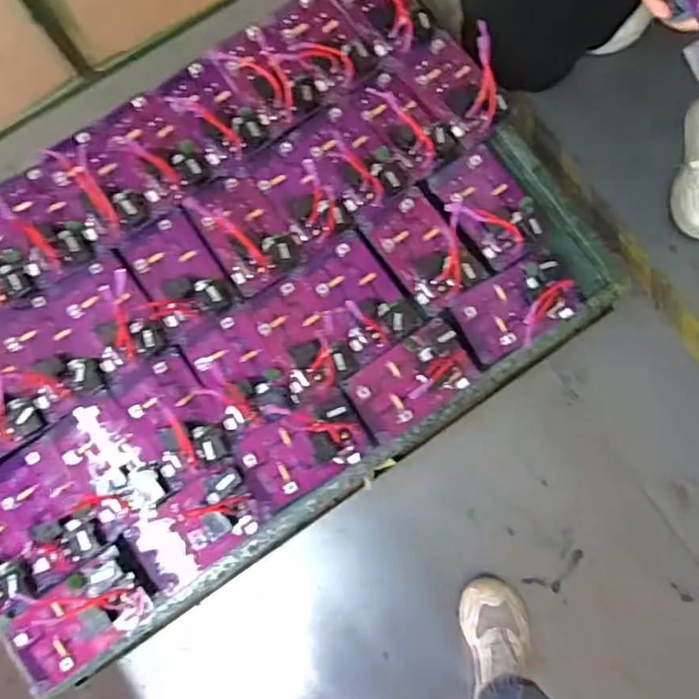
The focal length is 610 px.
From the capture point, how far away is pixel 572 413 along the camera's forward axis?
94.9 centimetres

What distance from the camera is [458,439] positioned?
0.920 metres

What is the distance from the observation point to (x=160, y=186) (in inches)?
27.49

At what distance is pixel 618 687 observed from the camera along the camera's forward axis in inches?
34.74

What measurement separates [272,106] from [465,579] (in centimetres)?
69.8

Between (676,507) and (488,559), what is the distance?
30.7 cm

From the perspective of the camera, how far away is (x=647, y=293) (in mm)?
974

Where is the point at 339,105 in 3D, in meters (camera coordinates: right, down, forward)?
(-0.012, -0.289, 0.724)

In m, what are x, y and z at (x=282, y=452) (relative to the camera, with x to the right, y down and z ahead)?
(-0.073, 0.112, 0.667)

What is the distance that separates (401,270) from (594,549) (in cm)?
53.7

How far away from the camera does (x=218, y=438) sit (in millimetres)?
661

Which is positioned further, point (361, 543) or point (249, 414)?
point (361, 543)

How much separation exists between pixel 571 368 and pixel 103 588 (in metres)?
0.707

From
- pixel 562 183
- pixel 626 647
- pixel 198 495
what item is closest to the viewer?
pixel 198 495

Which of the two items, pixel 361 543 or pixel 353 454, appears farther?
pixel 361 543

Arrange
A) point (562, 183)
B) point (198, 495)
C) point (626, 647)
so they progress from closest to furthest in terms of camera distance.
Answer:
point (198, 495) → point (626, 647) → point (562, 183)

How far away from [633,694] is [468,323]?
611mm

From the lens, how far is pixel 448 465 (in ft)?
3.022

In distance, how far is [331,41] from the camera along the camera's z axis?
732 millimetres

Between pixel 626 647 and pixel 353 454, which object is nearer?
pixel 353 454

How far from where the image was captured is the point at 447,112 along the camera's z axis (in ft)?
2.357

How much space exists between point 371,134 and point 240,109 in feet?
0.514

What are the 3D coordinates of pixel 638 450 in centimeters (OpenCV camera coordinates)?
(44.6, 15.7, 95.7)
